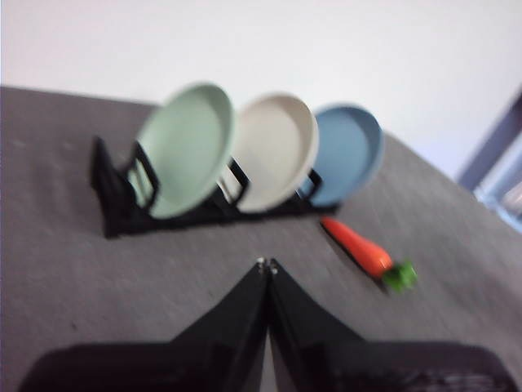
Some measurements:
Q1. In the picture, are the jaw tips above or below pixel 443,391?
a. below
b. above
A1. b.

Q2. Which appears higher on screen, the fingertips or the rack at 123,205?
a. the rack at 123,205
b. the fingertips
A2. a.

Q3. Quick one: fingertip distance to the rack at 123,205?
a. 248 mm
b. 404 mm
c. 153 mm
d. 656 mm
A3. b.

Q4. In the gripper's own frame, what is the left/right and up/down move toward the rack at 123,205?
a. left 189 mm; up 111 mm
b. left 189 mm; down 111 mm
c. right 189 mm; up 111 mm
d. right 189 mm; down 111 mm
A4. b.

